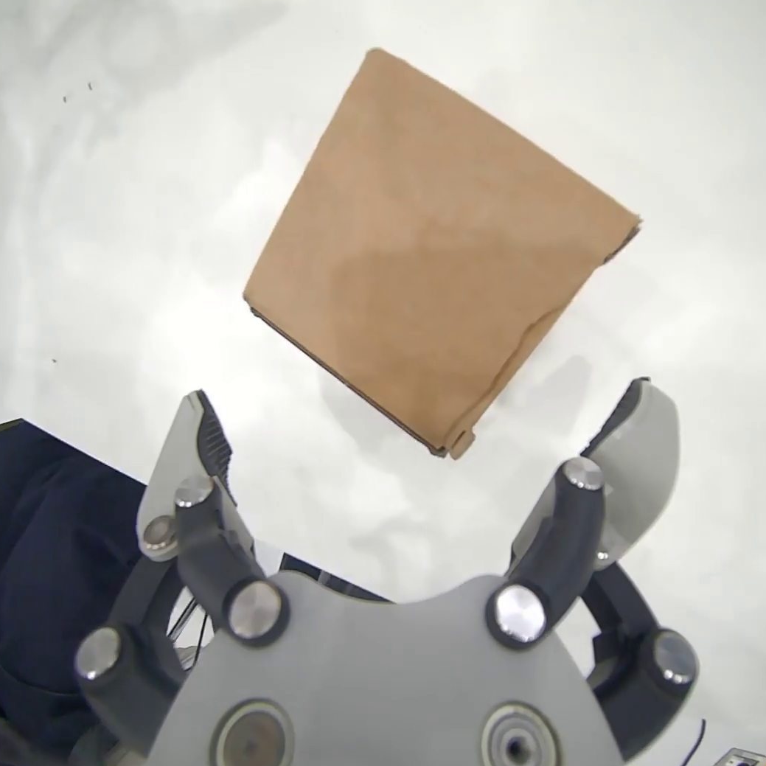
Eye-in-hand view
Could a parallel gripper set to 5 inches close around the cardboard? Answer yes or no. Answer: yes
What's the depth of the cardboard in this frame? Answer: 3.8 inches
